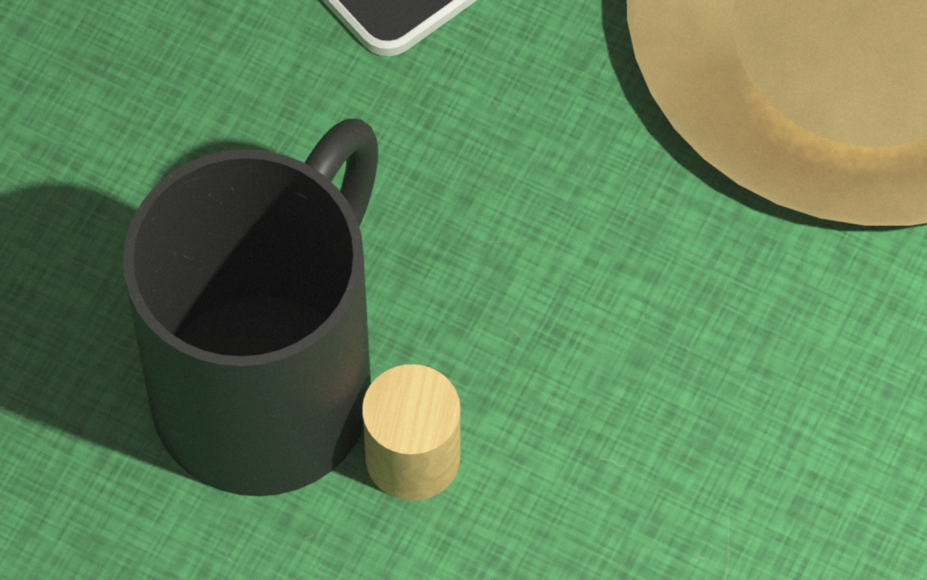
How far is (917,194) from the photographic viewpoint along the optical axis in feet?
3.835

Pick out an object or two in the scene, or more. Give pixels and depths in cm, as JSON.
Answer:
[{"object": "mug", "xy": [256, 292], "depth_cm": 116.3}]

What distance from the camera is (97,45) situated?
120.9 centimetres

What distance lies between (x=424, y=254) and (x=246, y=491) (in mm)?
100

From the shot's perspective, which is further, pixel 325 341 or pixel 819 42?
pixel 819 42

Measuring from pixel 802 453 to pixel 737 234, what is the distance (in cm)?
7.8

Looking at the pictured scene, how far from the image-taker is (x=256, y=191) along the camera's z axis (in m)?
1.098

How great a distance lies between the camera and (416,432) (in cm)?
110.9

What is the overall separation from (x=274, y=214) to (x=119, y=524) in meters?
0.110

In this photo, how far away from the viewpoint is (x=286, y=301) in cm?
116.5

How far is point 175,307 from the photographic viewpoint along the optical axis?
1142mm

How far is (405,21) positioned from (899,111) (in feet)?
0.539

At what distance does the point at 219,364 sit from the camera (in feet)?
3.447

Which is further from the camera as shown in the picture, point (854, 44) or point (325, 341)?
point (854, 44)

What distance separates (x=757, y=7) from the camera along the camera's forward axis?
1.210 m

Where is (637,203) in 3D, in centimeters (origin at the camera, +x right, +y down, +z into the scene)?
(5.6, -2.8, 118.4)

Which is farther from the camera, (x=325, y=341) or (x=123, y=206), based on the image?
(x=123, y=206)

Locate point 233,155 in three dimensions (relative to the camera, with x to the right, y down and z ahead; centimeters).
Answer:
(-6.8, -4.0, 107.9)
